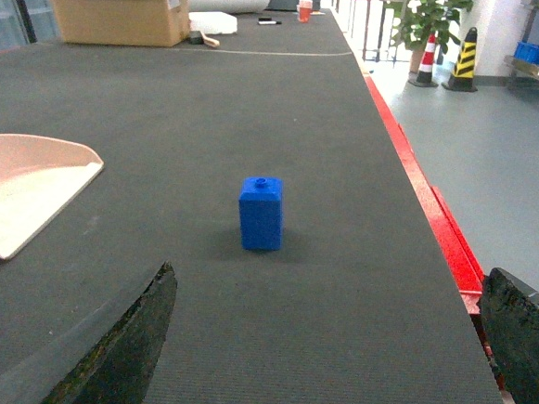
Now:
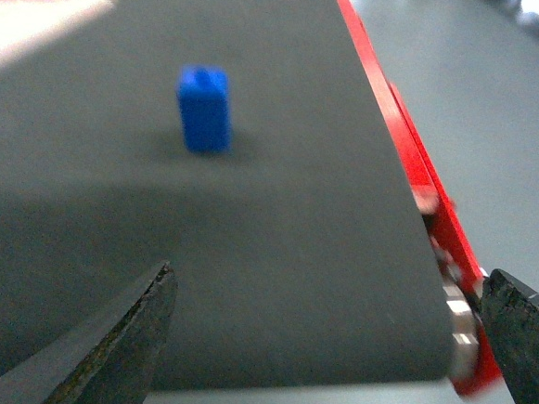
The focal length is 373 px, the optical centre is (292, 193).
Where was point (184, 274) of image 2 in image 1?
[237, 368]
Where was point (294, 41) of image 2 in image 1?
[339, 147]
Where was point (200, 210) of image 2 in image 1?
[254, 305]
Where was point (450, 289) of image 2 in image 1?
[506, 399]
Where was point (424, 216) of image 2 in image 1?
[472, 318]
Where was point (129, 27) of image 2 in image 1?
[196, 137]
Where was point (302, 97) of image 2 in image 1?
[348, 198]
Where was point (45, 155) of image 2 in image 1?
[121, 250]
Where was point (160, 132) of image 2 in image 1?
[219, 230]
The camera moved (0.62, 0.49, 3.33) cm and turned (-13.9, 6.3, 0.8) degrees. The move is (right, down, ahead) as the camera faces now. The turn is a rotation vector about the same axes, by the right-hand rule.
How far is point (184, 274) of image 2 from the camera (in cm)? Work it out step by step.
Match in image 1: (237, 368)
Lens distortion: small
Without the rotation = (237, 368) rotated by (13.9, -6.3, -0.8) degrees = (202, 270)
Parallax in x = 202 - 184 = 18 px
Pixels from centre = 202 - 292 = -90 px
Depth = (focal length × move right - pixels from centre × move ahead) / parallax = (373 × 0.62 - (-90) × 3.33) / 18 = (231.26 - (-299.7)) / 18 = 530.96 / 18 = 29.5 cm
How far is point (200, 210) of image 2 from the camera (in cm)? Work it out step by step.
Match in image 1: (254, 305)
Lens distortion: small
Without the rotation = (254, 305) rotated by (13.9, -6.3, -0.8) degrees = (215, 213)
Parallax in x = 215 - 200 = 15 px
Pixels from centre = 215 - 292 = -77 px
Depth = (focal length × move right - pixels from centre × move ahead) / parallax = (373 × 0.62 - (-77) × 3.33) / 15 = (231.26 - (-256.41)) / 15 = 487.67 / 15 = 32.5 cm
